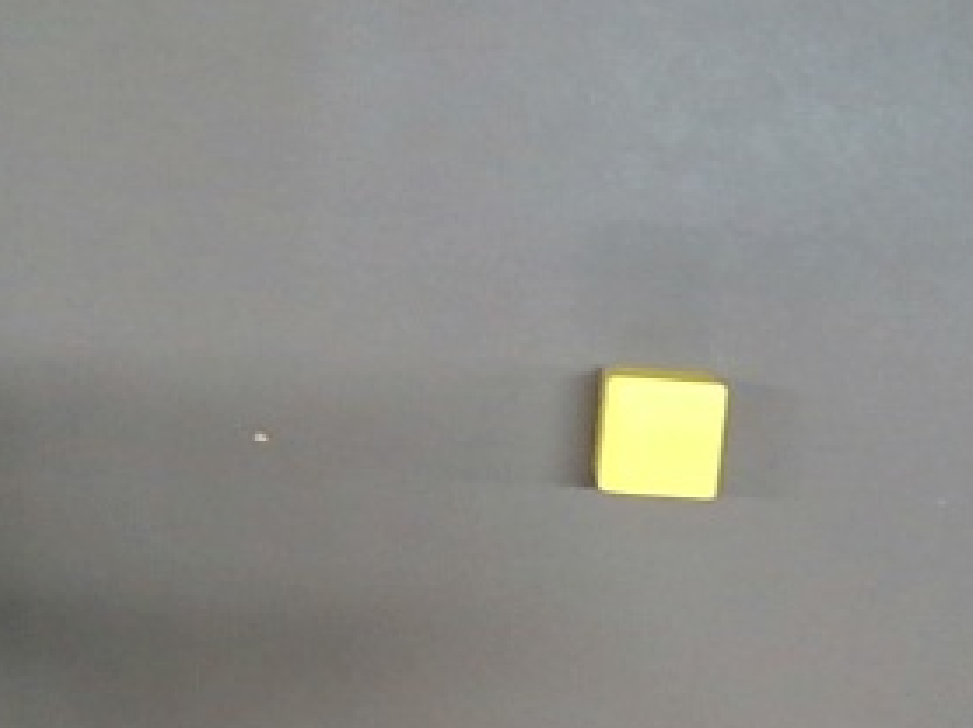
Q: Can you estimate how wide the yellow cube at (x=663, y=421) actually is?
A: Around 5.1 cm across.
Q: Report the depth value at the yellow cube at (x=663, y=421).
A: It's roughly 56.4 cm from the lens.
